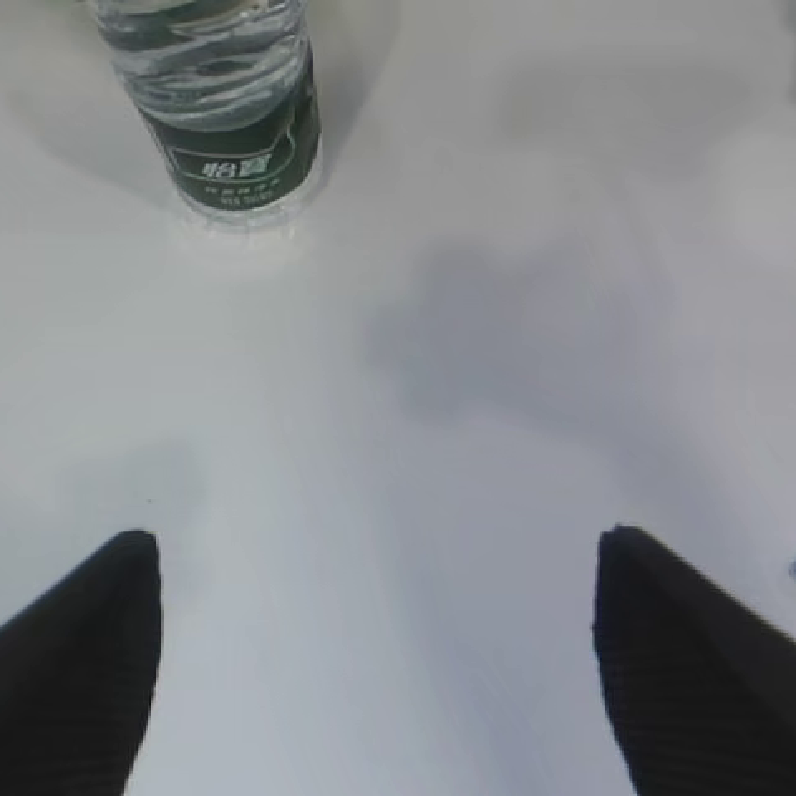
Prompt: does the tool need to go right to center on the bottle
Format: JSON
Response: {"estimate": false}

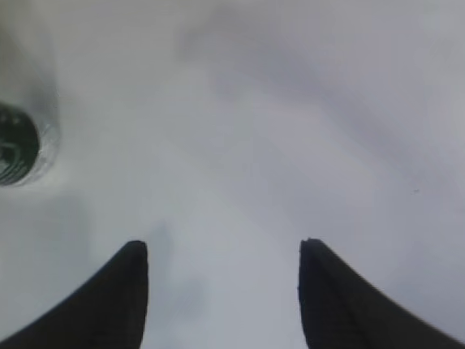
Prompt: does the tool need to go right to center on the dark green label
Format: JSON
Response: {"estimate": false}

